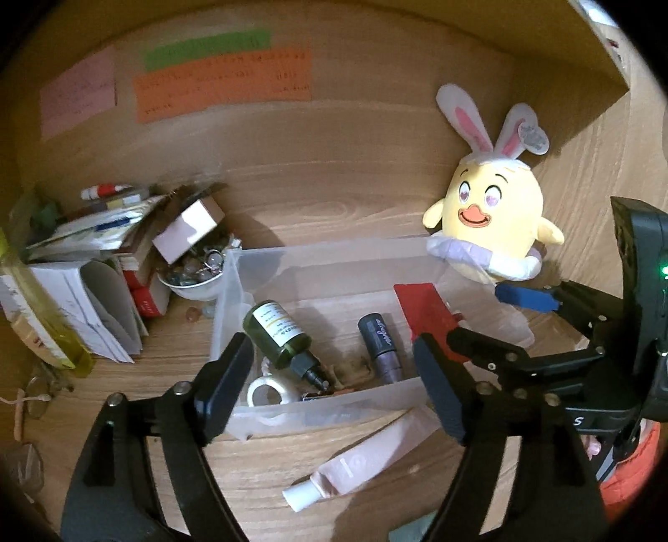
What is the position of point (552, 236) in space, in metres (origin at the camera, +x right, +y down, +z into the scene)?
(0.253, -0.038, 0.216)

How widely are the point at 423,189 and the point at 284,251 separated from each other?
0.24 meters

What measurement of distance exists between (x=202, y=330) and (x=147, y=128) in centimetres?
24.9

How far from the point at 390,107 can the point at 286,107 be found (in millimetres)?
131

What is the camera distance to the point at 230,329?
0.627 ft

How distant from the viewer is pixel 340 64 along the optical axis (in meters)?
0.23

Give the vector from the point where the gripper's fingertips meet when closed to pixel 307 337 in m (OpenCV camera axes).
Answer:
(-0.023, 0.023, 0.081)

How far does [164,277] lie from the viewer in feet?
0.78

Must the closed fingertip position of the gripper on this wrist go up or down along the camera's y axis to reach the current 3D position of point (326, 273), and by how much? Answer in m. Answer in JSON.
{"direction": "up", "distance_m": 0.031}

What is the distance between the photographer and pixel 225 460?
0.504 ft

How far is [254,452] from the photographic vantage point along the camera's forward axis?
0.16 m

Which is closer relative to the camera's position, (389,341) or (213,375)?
(213,375)

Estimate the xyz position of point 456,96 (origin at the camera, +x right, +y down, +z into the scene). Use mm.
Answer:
(161, -229, 252)

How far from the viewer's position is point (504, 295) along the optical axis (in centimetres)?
18.2

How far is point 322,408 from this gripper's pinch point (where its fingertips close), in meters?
0.05

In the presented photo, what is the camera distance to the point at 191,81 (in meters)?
0.19

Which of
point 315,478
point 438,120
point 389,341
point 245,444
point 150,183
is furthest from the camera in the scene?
point 438,120

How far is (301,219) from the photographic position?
1.135 feet

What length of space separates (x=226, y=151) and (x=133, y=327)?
0.23 m

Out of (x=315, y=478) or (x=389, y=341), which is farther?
(x=389, y=341)

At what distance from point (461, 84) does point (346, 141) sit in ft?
0.65

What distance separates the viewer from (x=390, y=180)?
34.4 centimetres

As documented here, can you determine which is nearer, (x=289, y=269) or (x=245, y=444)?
(x=245, y=444)

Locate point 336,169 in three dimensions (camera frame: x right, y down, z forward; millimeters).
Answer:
(4, -129, 315)

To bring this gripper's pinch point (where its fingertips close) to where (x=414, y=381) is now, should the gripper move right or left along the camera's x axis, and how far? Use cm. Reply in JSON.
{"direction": "right", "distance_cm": 5.2}

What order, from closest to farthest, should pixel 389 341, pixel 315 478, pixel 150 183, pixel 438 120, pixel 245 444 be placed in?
pixel 315 478 < pixel 245 444 < pixel 389 341 < pixel 150 183 < pixel 438 120

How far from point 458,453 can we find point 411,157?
0.36 m
